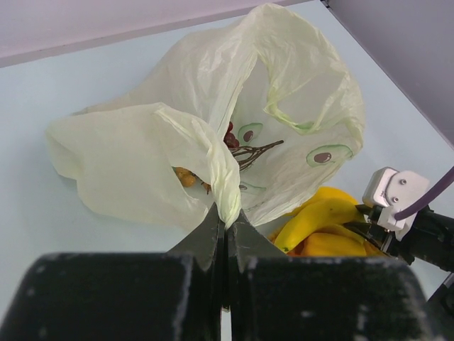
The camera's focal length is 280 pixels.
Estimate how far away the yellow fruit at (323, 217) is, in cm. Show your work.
True span ≈ 12.5 cm
Opposite edges: (277, 236), (355, 204)
Span in pixels = √((355 − 277)² + (236 − 204)²) = 84 px
Depth = focal length × true span / span in pixels = 280 × 12.5 / 84 = 41.7 cm
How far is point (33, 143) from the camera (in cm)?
41.2
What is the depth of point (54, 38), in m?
0.491
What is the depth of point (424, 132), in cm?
64.1
